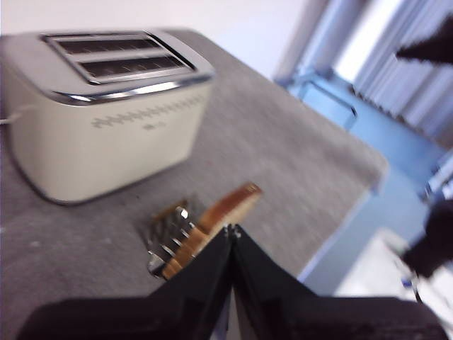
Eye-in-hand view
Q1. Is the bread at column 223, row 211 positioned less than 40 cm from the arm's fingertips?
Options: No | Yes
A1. Yes

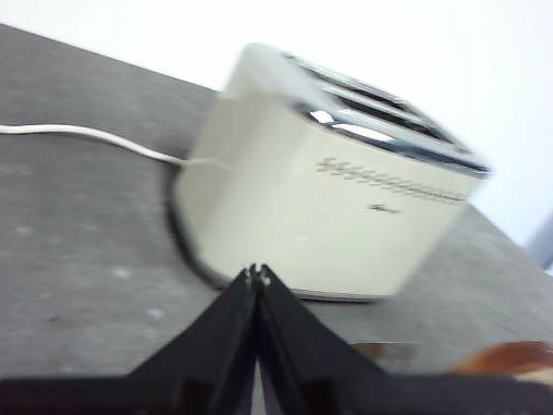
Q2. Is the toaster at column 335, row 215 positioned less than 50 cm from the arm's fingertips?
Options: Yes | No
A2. Yes

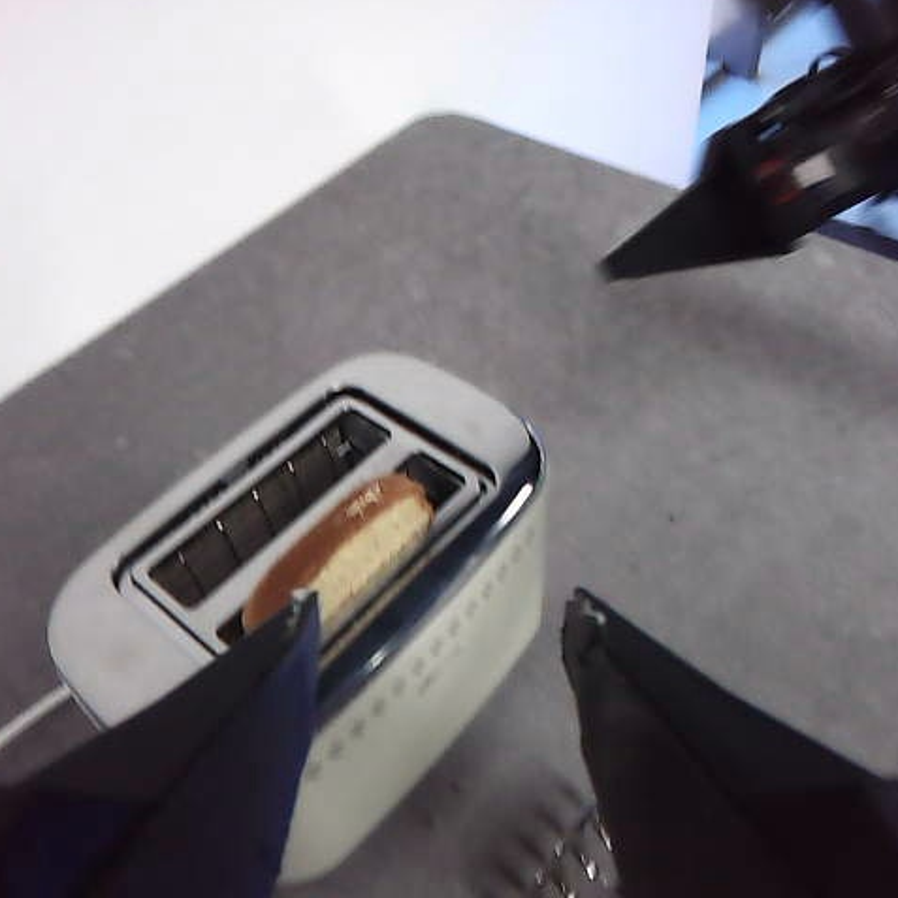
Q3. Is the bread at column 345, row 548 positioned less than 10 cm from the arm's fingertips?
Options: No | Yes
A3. No

